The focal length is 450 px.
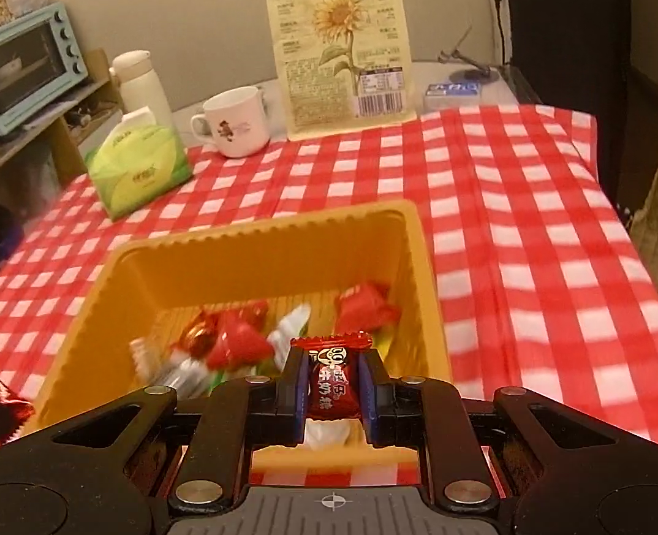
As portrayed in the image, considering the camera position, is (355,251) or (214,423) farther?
(355,251)

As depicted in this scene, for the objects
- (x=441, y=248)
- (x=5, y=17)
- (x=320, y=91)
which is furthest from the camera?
(x=5, y=17)

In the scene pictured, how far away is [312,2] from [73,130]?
1008 mm

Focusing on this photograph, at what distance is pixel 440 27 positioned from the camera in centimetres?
112.8

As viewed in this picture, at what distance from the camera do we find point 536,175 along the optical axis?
1.523ft

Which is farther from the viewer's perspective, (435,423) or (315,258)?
(315,258)

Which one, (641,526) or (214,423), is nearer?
(641,526)

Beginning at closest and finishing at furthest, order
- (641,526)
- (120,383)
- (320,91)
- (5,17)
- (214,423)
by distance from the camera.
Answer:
1. (641,526)
2. (214,423)
3. (120,383)
4. (320,91)
5. (5,17)

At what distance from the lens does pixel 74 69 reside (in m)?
1.247

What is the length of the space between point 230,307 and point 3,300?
0.365m

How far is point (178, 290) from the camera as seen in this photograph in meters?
0.406

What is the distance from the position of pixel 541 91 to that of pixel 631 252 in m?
0.696

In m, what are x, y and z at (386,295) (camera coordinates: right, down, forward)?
(0.047, 0.022, 0.370)

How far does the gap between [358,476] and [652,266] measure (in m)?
0.789

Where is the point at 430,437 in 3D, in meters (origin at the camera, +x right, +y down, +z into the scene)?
(0.017, 0.029, 0.074)

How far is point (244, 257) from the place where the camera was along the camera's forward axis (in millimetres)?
385

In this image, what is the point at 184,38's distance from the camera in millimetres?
1245

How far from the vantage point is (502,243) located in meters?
0.389

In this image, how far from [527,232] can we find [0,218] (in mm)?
1421

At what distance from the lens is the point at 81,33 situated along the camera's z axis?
1235 millimetres

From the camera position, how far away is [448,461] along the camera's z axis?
66 millimetres

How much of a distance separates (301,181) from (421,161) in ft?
0.479

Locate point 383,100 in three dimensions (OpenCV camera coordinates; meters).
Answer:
(0.076, -0.234, 0.612)
